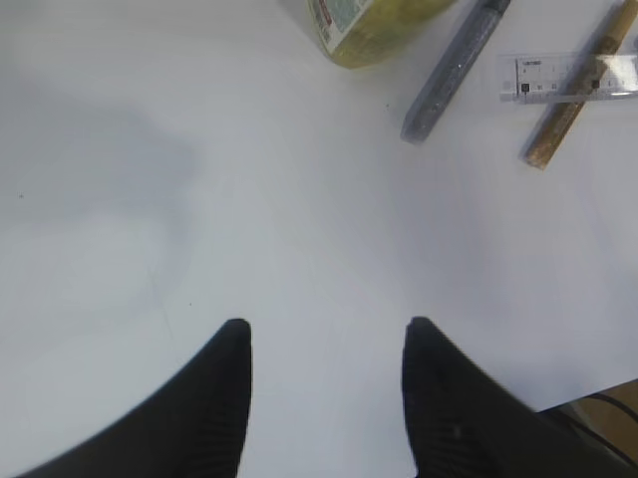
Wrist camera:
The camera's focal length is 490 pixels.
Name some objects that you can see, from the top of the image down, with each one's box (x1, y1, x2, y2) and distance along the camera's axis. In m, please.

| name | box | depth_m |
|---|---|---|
| yellow bottle | [309, 0, 455, 69] | 0.254 |
| brown stick | [525, 0, 638, 170] | 0.332 |
| clear plastic ruler | [499, 54, 638, 105] | 0.334 |

